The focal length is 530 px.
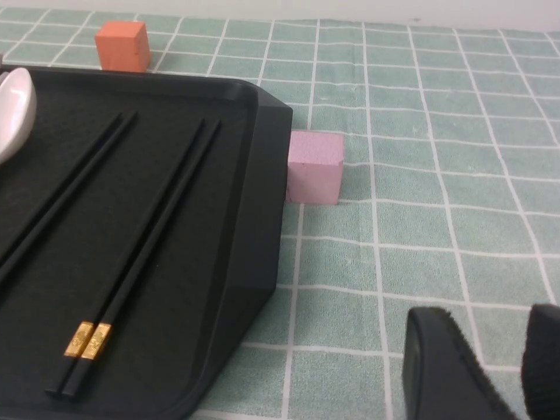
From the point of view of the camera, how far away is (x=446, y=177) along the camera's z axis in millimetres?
396

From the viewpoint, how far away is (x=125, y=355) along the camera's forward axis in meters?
0.269

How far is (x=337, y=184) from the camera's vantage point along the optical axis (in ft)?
1.157

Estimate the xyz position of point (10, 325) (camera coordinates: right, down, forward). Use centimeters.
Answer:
(-14.4, 6.2, 28.2)

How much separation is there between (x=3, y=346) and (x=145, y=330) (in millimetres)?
72

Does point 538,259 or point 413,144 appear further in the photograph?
point 413,144

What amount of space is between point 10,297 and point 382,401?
0.210 m

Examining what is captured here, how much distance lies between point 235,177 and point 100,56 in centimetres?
20.1

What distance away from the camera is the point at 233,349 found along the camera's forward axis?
0.821 ft

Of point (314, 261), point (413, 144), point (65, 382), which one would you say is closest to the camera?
point (65, 382)

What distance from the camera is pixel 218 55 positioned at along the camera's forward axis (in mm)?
553

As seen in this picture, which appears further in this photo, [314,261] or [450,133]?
[450,133]

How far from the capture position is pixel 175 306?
0.292 m

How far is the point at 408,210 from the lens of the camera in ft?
1.194

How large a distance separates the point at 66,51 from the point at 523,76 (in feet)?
1.500

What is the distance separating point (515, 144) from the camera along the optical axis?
43.4 cm

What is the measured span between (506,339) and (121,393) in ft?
0.656

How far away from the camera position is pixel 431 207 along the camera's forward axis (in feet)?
1.205

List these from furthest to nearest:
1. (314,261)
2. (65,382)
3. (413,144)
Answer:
(413,144)
(314,261)
(65,382)

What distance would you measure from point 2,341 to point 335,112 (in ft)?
1.028

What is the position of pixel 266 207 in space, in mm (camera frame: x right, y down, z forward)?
(-8, -1, 310)

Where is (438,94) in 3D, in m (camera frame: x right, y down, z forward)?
(0.147, -0.108, 0.497)
